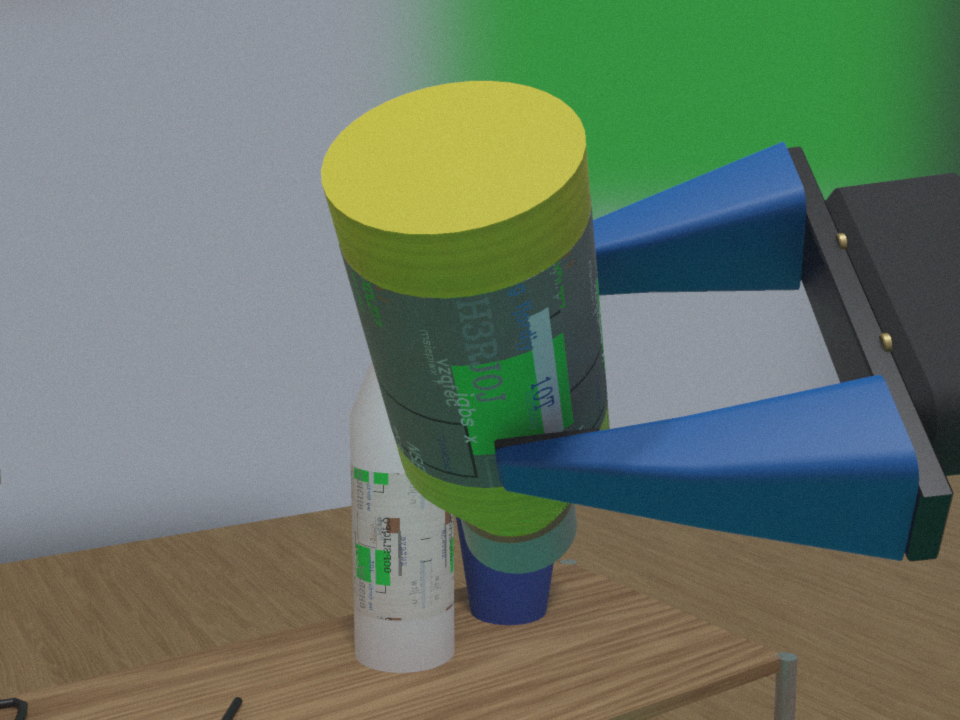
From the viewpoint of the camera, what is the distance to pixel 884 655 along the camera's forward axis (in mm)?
3081

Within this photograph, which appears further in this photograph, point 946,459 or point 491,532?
point 491,532

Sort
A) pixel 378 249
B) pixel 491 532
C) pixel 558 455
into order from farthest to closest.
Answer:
pixel 491 532
pixel 558 455
pixel 378 249

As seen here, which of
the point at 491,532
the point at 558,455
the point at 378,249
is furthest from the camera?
the point at 491,532

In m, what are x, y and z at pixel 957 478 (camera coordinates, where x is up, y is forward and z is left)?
(-0.529, 4.954, -2.130)

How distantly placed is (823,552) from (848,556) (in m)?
0.087

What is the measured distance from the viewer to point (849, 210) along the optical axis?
258 mm

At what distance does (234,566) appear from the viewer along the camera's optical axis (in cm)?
384.0

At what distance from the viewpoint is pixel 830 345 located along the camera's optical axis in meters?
0.254

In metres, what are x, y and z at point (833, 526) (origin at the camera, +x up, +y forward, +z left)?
(-0.032, 0.215, -0.068)

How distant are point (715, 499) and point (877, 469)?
3.1 centimetres

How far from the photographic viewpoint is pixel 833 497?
0.209 meters

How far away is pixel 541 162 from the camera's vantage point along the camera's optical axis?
8.15 inches

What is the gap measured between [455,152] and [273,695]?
642 millimetres

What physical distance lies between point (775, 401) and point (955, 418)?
0.034 meters

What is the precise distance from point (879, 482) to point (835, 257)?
6.6 centimetres

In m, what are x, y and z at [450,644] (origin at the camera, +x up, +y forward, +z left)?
(-0.214, 0.835, 0.022)

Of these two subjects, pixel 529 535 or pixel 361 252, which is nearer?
pixel 361 252

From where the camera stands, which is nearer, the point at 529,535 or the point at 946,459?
the point at 946,459

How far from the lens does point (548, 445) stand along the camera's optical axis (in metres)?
0.228

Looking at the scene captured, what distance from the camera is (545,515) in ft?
0.848

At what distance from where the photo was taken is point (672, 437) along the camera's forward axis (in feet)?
0.724

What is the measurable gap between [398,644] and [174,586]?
304.0cm
